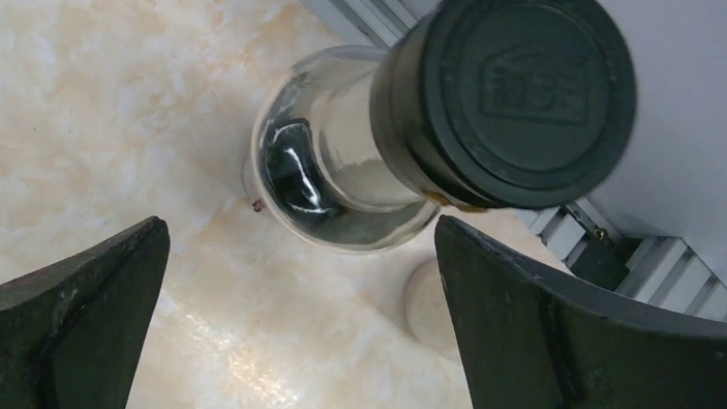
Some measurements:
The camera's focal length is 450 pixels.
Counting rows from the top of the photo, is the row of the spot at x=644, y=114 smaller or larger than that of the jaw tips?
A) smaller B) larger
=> A) smaller
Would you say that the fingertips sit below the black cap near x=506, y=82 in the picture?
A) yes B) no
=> A) yes
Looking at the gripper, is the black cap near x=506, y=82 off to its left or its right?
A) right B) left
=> A) right
